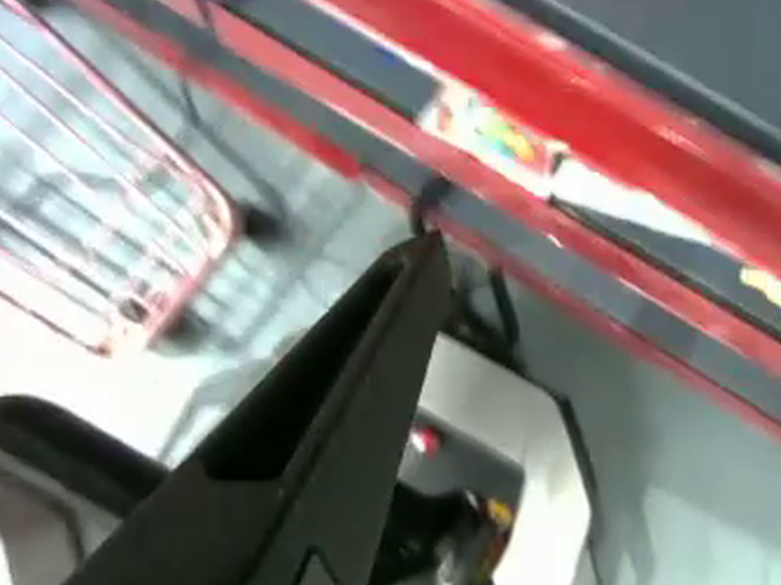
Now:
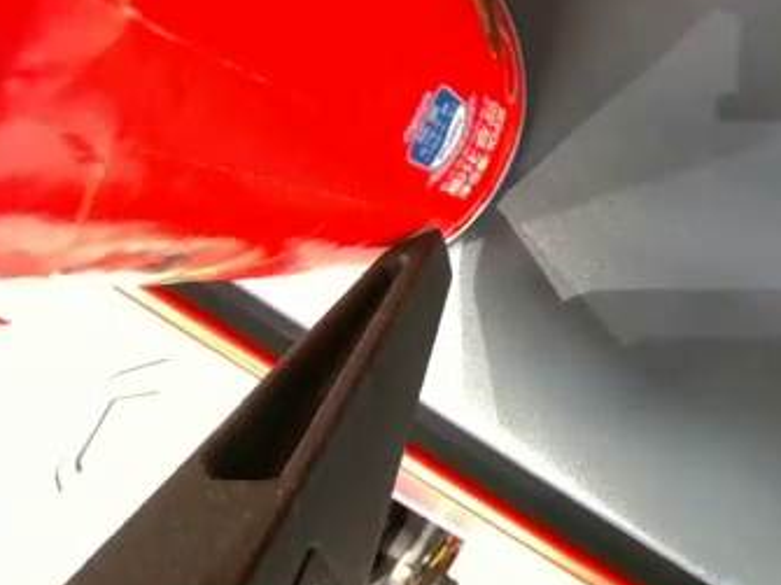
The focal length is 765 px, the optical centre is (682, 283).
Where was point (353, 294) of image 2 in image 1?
on the gripper
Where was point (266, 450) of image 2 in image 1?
on the gripper
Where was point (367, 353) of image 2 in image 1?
on the gripper
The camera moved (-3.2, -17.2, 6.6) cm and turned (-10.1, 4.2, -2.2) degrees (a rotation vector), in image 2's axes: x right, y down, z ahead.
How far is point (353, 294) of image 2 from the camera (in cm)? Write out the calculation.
In image 1: it moves with the camera, so can't triangulate
Depth by eye: about 10.1 cm
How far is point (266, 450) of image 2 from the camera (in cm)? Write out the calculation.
In image 1: it moves with the camera, so can't triangulate
Depth by eye: about 8.1 cm
